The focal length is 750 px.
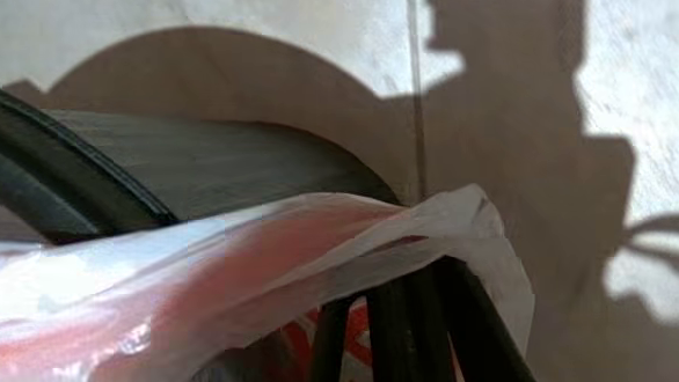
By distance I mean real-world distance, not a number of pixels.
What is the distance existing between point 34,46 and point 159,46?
73 millimetres

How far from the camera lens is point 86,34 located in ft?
1.303

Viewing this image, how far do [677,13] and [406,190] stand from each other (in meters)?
0.141

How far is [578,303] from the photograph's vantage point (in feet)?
1.165

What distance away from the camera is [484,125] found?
1.163ft

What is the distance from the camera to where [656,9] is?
1.081 feet

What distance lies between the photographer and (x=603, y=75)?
339 millimetres

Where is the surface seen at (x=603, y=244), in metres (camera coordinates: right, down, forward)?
(0.123, 0.026, 0.348)

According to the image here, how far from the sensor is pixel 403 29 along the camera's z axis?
1.172 feet

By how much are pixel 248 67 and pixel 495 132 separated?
0.125 metres

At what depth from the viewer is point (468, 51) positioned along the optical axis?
1.153 feet

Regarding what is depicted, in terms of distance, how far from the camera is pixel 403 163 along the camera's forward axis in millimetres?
366

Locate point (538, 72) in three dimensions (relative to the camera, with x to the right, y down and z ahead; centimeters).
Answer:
(9.0, -5.3, 34.5)

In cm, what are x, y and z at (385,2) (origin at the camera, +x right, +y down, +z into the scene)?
(2.1, -8.6, 35.8)

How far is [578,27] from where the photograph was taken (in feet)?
1.110

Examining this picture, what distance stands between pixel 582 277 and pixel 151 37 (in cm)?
24.5

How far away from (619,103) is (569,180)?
4.0 centimetres

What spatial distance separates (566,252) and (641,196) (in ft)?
0.138
